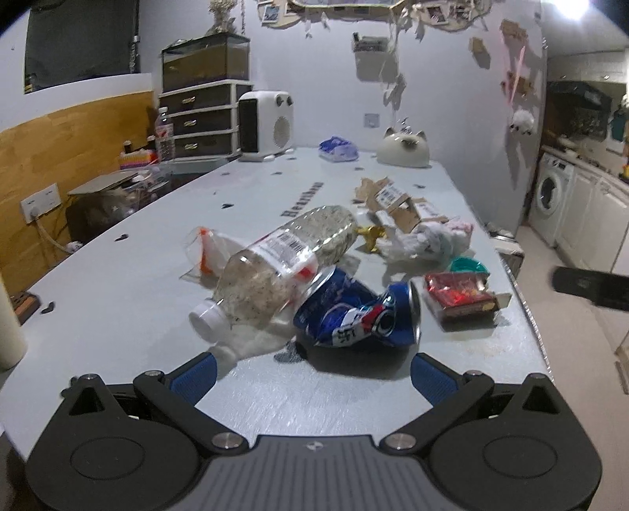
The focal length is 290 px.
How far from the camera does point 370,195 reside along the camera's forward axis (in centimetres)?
48.2

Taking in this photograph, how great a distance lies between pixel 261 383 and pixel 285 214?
0.35 meters

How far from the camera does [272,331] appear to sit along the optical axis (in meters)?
0.27

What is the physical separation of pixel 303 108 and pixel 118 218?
799 mm

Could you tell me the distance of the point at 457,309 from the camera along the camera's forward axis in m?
0.27

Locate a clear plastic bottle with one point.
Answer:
(283, 263)

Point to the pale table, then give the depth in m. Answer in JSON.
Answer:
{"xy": [118, 315], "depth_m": 0.282}

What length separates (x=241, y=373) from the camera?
0.23 m

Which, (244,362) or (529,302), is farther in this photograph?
(529,302)

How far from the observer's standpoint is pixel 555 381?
39.29 inches

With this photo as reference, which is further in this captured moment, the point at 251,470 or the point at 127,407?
the point at 127,407

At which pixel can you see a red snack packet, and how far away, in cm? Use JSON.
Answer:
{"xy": [458, 297], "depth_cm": 27.2}

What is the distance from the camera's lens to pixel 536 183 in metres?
2.36

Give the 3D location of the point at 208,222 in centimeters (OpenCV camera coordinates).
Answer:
(-18.3, -11.2, 48.1)

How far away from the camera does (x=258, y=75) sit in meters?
0.95

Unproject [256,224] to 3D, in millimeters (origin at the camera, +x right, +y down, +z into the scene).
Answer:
(-95, -103, 471)

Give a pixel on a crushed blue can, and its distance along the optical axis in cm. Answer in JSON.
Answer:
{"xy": [354, 315], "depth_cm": 22.6}

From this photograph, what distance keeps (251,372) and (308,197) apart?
431 millimetres

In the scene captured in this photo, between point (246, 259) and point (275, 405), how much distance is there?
0.412 ft

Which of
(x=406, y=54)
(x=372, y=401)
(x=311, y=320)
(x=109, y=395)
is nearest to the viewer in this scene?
(x=109, y=395)

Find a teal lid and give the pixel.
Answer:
[468, 265]

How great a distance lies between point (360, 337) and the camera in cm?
22.9
